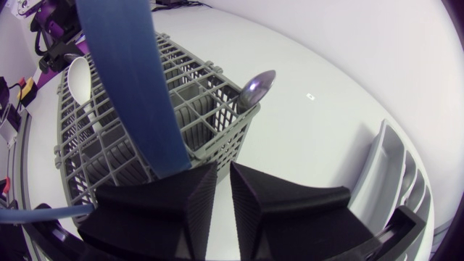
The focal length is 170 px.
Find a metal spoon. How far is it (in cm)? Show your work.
Position in the image: (259, 86)
Edge pixels: (247, 83), (262, 97)
Size in pixels = √((262 - 247)² + (97 - 83)²) = 21 px
Physical size ≈ 1.7 cm
Distance = focal length · physical size / size in pixels = 170 · 1.7 / 21 = 13.8 cm
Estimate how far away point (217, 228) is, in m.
0.161
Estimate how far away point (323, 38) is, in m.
0.436
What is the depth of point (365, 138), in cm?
26.3
